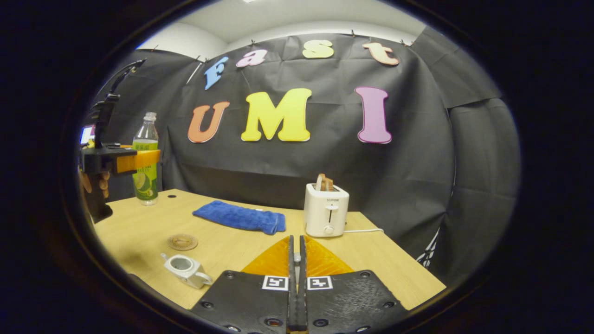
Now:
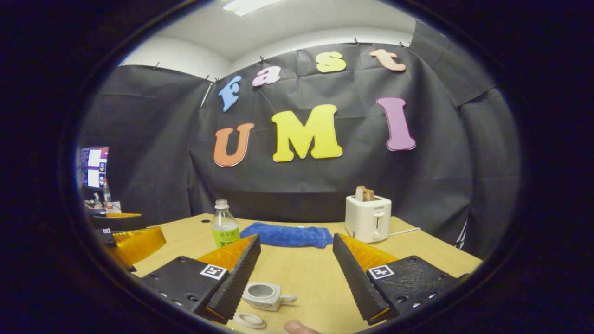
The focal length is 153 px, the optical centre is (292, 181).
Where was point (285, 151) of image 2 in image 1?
[253, 131]
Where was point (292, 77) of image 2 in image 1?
[276, 60]
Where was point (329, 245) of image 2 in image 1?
[279, 232]
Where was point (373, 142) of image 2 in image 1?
[344, 130]
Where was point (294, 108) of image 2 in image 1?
[269, 89]
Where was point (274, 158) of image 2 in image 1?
[242, 137]
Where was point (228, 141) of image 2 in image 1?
[203, 118]
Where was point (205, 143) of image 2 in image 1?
[182, 119]
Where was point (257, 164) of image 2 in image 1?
[226, 142]
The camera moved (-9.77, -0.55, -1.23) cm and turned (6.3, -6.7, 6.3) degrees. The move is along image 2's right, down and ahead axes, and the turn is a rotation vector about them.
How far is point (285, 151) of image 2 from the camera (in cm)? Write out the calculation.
In image 1: (253, 131)
Lens distortion: too large to triangulate
Estimated depth ≈ 76.6 cm
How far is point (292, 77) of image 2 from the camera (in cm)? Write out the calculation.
In image 1: (276, 60)
Lens distortion: too large to triangulate
Estimated depth ≈ 74.0 cm
